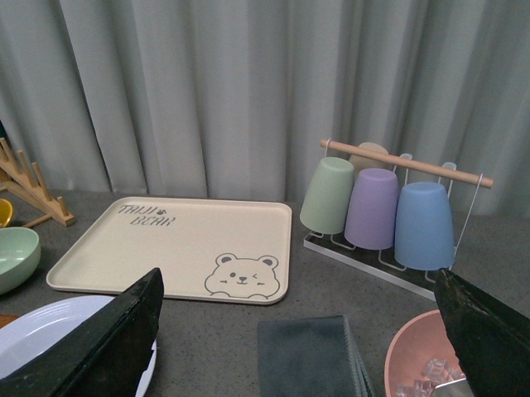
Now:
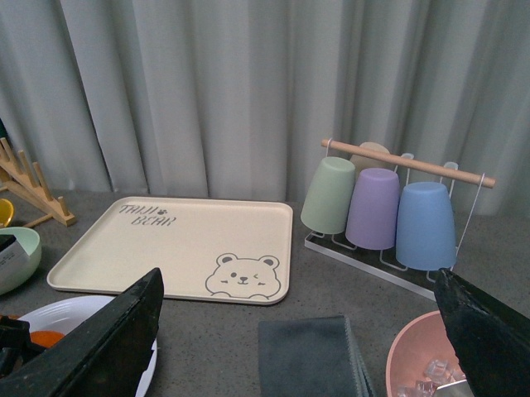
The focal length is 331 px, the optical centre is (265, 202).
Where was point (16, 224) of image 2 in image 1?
[15, 224]
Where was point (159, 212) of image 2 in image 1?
[158, 212]
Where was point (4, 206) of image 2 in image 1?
[3, 206]
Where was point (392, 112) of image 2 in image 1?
[390, 113]
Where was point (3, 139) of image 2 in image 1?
[2, 139]
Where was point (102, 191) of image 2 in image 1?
[101, 191]
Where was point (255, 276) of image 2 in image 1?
[254, 276]
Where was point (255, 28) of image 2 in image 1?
[254, 29]
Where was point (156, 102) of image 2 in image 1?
[155, 103]
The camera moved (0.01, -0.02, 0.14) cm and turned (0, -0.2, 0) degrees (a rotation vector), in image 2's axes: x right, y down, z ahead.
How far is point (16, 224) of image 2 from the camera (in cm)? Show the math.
Match in image 1: (15, 224)
Lens distortion: small
With the camera's turn undone = (15, 224) rotated by (0, 0.2, 0) degrees = (17, 224)
Shift in x = 17 - 16 = 1 px, too small to triangulate
Estimated depth ≈ 65.3 cm
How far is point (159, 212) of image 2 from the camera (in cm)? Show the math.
Match in image 1: (158, 212)
Lens distortion: small
With the camera's turn undone = (158, 212) rotated by (0, 0.2, 0) degrees = (159, 212)
Shift in x = 159 - 159 = 0 px, too small to triangulate
Estimated depth ≈ 68.5 cm
